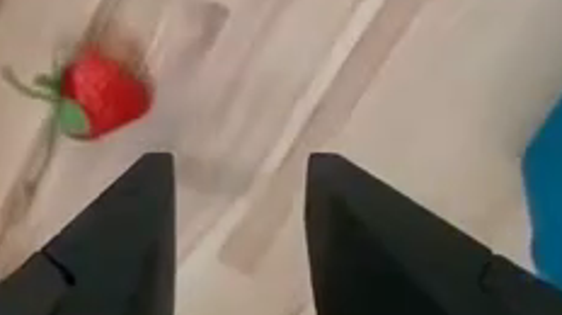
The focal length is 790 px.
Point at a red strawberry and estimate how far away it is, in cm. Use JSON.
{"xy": [93, 90], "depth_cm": 27.3}
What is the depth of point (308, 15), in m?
0.279
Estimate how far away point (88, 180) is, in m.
0.316
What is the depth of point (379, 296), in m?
0.078
